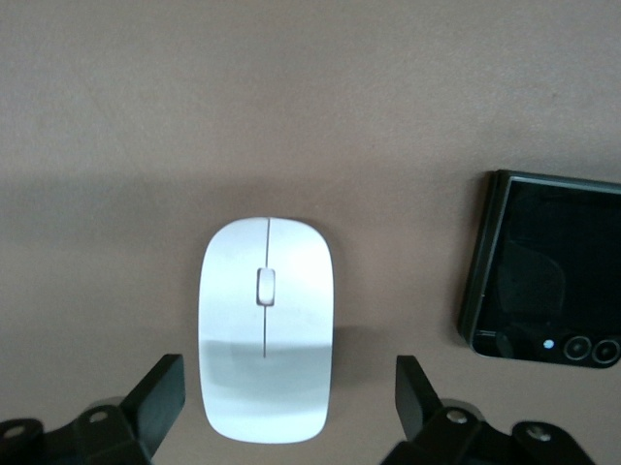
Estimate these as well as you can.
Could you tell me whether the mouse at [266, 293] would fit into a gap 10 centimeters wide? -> Yes.
